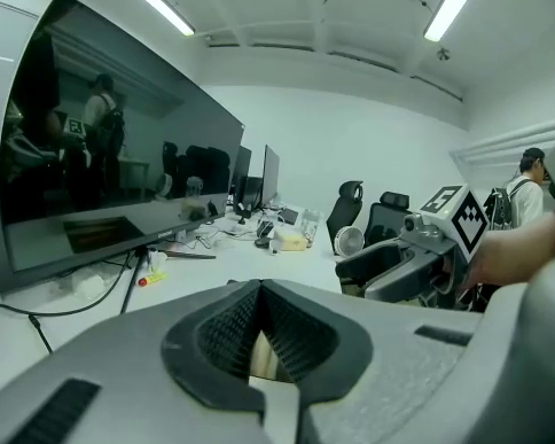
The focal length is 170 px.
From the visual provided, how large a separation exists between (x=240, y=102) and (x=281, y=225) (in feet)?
8.716

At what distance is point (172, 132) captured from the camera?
0.937ft

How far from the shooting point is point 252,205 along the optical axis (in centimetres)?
125.6

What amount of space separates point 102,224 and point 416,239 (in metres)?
0.466

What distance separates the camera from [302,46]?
2.217 meters

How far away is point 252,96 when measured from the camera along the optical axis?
8.164 ft

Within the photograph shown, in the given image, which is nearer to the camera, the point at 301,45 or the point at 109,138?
the point at 109,138

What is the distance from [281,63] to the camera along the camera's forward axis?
231.5 centimetres

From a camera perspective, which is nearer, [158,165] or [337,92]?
[158,165]

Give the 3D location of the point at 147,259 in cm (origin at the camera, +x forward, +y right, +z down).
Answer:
(36.9, -32.3, 10.6)

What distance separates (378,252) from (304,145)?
2.551 m

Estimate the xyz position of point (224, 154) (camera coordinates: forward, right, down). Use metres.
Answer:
(0.517, -0.172, -0.219)

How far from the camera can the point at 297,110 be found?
2.407 meters

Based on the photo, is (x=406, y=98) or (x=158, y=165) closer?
(x=158, y=165)

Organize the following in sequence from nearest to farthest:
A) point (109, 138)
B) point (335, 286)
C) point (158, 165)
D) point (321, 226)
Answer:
1. point (109, 138)
2. point (158, 165)
3. point (335, 286)
4. point (321, 226)

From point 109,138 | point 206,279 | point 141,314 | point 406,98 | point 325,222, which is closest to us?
point 141,314

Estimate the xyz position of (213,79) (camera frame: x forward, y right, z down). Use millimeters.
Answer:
(2560, -1201, -2768)

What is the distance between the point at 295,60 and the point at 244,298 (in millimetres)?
3593

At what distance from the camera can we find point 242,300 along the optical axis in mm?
93

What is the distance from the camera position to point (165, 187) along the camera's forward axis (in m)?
0.325

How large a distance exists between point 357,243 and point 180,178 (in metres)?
0.734

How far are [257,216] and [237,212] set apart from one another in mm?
172

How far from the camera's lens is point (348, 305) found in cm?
7.3
